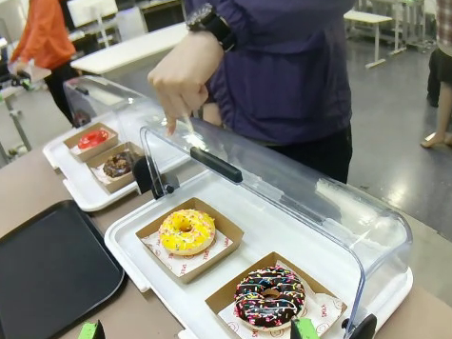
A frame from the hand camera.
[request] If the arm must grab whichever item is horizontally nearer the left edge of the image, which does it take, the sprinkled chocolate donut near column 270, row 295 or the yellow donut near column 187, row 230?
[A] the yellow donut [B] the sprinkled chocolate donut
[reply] [A]
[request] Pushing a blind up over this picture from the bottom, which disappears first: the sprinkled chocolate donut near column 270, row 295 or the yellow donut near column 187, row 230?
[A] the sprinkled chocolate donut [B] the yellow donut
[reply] [A]
